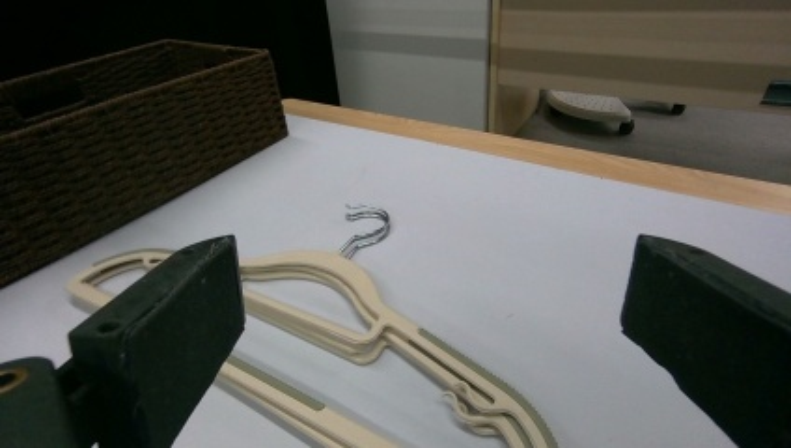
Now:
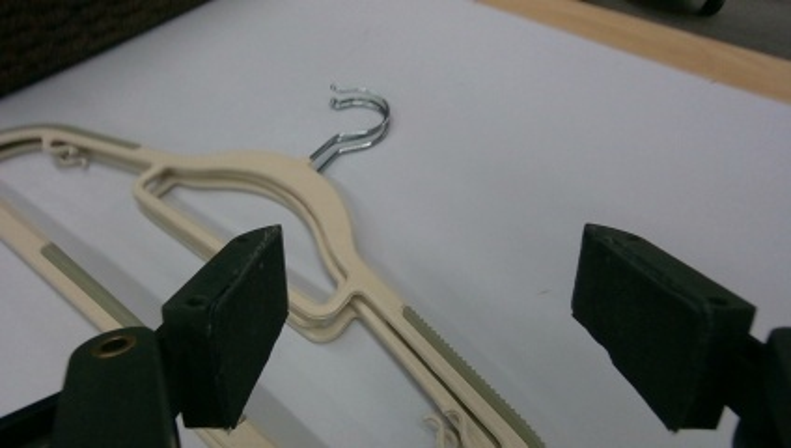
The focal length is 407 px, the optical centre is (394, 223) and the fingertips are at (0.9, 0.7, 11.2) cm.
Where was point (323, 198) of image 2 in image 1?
[353, 273]
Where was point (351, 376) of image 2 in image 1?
[389, 380]
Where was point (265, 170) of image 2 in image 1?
[309, 261]
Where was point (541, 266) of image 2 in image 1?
[508, 300]
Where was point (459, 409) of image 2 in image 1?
[464, 385]
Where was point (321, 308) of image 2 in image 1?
[363, 337]
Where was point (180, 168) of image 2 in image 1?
[246, 267]
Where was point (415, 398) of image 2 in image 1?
[434, 389]
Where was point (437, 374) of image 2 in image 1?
[446, 367]
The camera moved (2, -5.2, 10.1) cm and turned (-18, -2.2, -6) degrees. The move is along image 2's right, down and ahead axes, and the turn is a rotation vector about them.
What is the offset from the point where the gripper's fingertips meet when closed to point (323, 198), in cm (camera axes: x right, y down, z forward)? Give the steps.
In image 1: (353, 273)
Lens distortion: small
Without the rotation = (353, 273) rotated by (18, 2.2, 6) degrees = (370, 140)
Parallax in y = 140 - 198 = -58 px
Pixels from centre = 140 - 223 = -83 px
Depth = (focal length * move down - pixels from centre * move ahead) / parallax = (407 * (-5.2) - (-83) * 10.1) / (-58) = (-2116.4 - (-838.3)) / (-58) = -1278.1 / (-58) = 22.0 cm
Right of the camera = (x - centre x) * depth / focal length = (323 - 394) * 22.0 / 407 = -3.8 cm
Down from the camera = (y - centre y) * depth / focal length = (198 - 223) * 22.0 / 407 = -1.4 cm
From the fingertips = (right, down, depth) - fingertips = (-3.8, -1.4, 22.0) - (0.9, 0.7, 11.2) = (-4.7, -2.1, 10.8) cm
Between the fingers? no
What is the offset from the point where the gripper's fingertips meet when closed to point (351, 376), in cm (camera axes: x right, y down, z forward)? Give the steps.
In image 1: (389, 380)
Lens distortion: small
Without the rotation = (389, 380) rotated by (18, 2.2, 6) degrees = (396, 245)
Parallax in y = 245 - 376 = -131 px
Pixels from centre = 245 - 223 = 22 px
Depth = (focal length * move down - pixels from centre * move ahead) / parallax = (407 * (-5.2) - 22 * 10.1) / (-131) = (-2116.4 - 222.2) / (-131) = -2338.6 / (-131) = 17.9 cm
Right of the camera = (x - centre x) * depth / focal length = (351 - 394) * 17.9 / 407 = -1.9 cm
Down from the camera = (y - centre y) * depth / focal length = (376 - 223) * 17.9 / 407 = 6.7 cm
From the fingertips = (right, down, depth) - fingertips = (-1.9, 6.7, 17.9) - (0.9, 0.7, 11.2) = (-2.8, 6.0, 6.7) cm
Between the fingers? no
